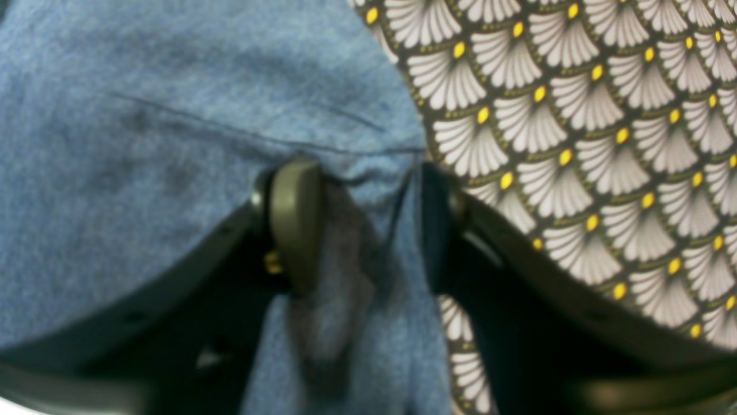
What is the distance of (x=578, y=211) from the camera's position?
12.5cm

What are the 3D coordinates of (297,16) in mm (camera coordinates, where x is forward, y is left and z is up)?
(119, 27, 72)

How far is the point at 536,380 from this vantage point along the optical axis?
0.063 meters

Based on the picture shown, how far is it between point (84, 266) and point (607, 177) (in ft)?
0.633

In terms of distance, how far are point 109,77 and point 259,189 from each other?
0.236ft

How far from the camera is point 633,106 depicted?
131mm

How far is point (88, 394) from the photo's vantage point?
4.0 centimetres

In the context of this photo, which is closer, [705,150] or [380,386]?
[380,386]

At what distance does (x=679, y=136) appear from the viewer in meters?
0.131

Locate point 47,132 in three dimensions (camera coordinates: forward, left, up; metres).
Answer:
(0.101, 0.104, 0.024)

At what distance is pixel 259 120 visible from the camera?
106 millimetres

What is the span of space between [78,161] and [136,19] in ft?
0.185

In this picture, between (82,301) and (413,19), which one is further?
(413,19)

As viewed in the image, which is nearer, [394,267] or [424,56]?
[394,267]

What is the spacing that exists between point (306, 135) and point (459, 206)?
55 mm

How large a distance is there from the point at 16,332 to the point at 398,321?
0.402 feet

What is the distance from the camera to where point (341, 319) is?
10.3 cm

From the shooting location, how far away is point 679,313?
12.4 centimetres

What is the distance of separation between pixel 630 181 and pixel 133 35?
197mm

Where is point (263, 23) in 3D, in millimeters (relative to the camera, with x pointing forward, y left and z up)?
(116, 39, 68)

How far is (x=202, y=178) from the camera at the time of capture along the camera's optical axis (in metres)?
0.106
